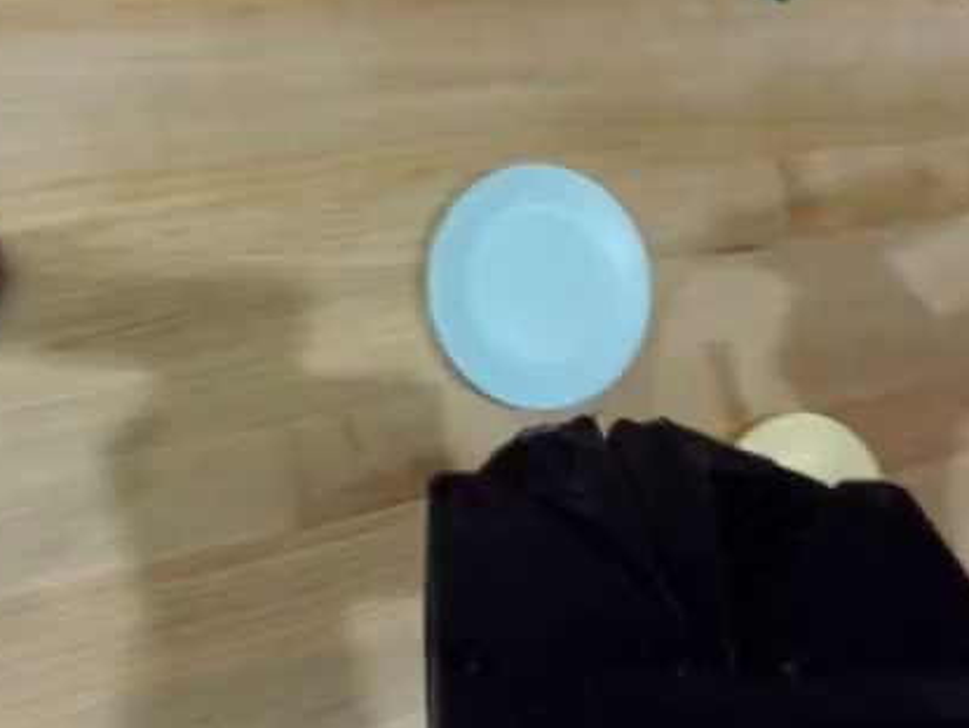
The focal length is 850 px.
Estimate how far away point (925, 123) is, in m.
0.491
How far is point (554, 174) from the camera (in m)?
0.405
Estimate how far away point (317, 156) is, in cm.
37.5
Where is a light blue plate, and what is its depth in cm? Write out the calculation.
Position in the image: (538, 264)
Edge pixels: (538, 165), (538, 409)
Size in the image = 409 - 165 = 244 px
Actual size ≈ 11.5 cm
Depth = focal length * actual size / size in the image = 850 * 11.5 / 244 = 40.1 cm
